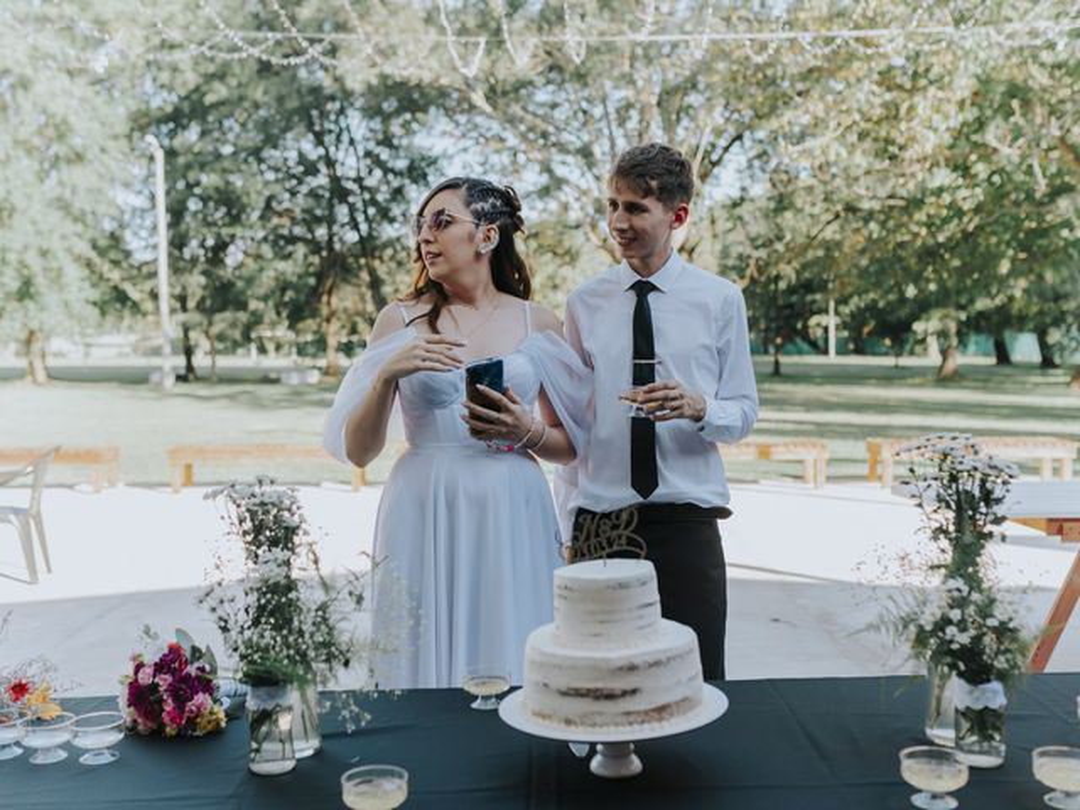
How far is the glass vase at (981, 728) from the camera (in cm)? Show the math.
Edge pixels: (981, 683), (981, 768)
Physical size ~ 15.0 cm
Apparent size = 768 - 683 = 85 px
Focal length ~ 1160 px
Distance from the camera = focal length * physical size / apparent size = 1160 * 15.0 / 85 = 204.7 cm
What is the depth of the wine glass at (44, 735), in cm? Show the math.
Edge pixels: (60, 711), (60, 761)
Physical size ~ 9.4 cm
Apparent size = 761 - 711 = 50 px
Distance from the camera = focal length * physical size / apparent size = 1160 * 9.4 / 50 = 218.1 cm
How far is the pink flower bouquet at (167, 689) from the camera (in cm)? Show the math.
Edge pixels: (122, 709), (224, 709)
Physical size ~ 19.7 cm
Apparent size = 224 - 122 = 102 px
Distance from the camera = focal length * physical size / apparent size = 1160 * 19.7 / 102 = 224.0 cm
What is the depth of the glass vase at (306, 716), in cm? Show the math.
Edge pixels: (302, 685), (308, 757)
Physical size ~ 13.1 cm
Apparent size = sqrt((308 - 302)**2 + (757 - 685)**2) = 72 px
Distance from the camera = focal length * physical size / apparent size = 1160 * 13.1 / 72 = 211.1 cm
